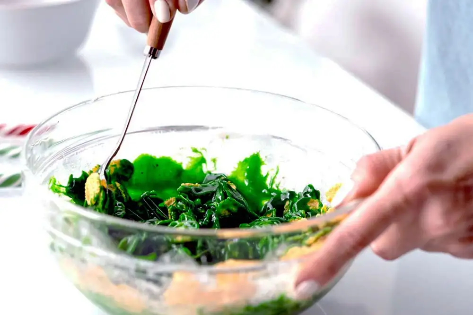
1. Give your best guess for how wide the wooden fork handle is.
approx. 0.015 meters
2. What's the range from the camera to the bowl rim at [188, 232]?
approx. 0.558 meters
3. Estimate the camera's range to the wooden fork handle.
approx. 0.740 meters
